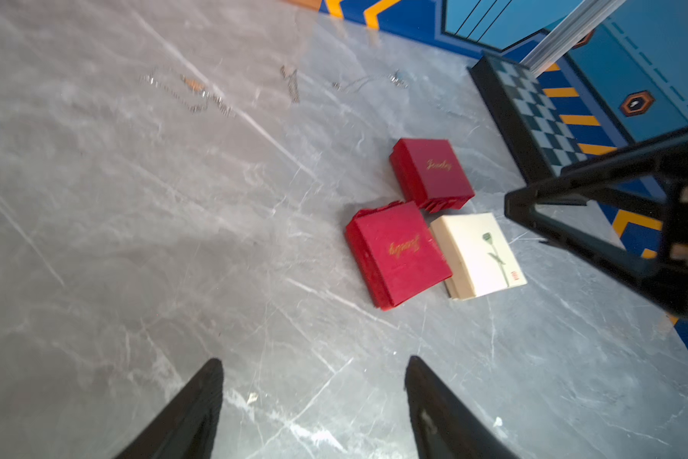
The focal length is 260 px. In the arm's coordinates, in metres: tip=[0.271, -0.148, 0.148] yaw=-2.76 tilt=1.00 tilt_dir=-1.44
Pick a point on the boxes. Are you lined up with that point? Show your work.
Boxes: pixel (397, 254)
Spot straight below the gripper: (257, 370)
Error right in the picture ≈ 0.121 m
Error up in the picture ≈ 0.094 m
Picture right, in the arm's axes = (cos(yaw), sin(yaw)) = (cos(-2.76), sin(-2.76)) = (-0.928, -0.372)
Picture up, in the arm's axes = (-sin(yaw), cos(yaw)) = (0.372, -0.928)
Move = error right * picture right + error up * picture up = 0.121 * (-0.928, -0.372) + 0.094 * (0.372, -0.928) = (-0.077, -0.132) m
Goal = tip + move = (0.271, -0.148) + (-0.077, -0.132) = (0.194, -0.280) m
Distance to move = sqrt((-0.077)^2 + (-0.132)^2) = 0.153 m
Lined up (within 0.02 m)? 0.153 >= 0.02, so no
